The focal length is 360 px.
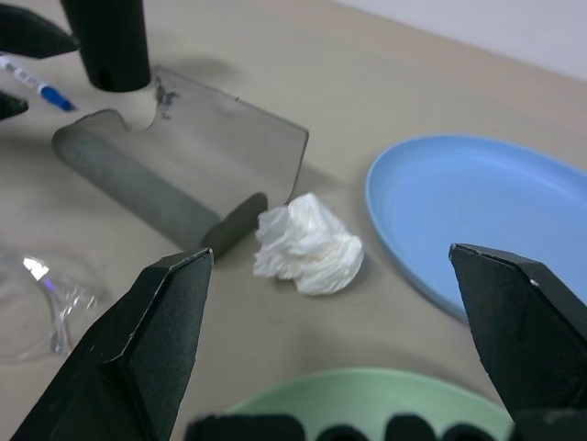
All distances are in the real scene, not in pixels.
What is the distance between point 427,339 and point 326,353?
0.052 metres

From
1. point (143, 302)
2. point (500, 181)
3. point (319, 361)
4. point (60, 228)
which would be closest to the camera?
point (143, 302)

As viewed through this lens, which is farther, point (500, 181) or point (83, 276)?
point (500, 181)

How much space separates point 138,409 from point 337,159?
0.243 metres

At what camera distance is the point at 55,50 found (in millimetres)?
196

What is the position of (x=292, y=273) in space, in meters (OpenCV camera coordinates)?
(0.002, 0.028, 0.193)

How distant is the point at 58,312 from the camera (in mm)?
170

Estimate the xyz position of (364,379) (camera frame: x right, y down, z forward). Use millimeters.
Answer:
(31, 66, 149)

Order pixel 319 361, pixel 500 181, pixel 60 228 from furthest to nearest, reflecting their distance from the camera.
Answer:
pixel 500 181
pixel 60 228
pixel 319 361

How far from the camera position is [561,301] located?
0.066 m

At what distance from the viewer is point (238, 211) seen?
200 millimetres

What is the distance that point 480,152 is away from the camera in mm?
294

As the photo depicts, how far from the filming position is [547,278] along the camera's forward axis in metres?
0.071

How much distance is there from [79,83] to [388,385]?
1.139ft

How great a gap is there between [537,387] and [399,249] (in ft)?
0.491

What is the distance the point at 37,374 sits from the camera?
151mm

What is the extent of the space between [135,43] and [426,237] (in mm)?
277

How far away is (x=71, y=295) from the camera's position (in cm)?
17.7

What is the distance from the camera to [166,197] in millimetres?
197

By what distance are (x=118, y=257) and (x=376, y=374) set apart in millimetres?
144

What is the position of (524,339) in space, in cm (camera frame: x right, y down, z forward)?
(4.7, 2.4, 7.1)

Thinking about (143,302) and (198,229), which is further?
(198,229)

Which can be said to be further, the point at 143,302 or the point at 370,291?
the point at 370,291
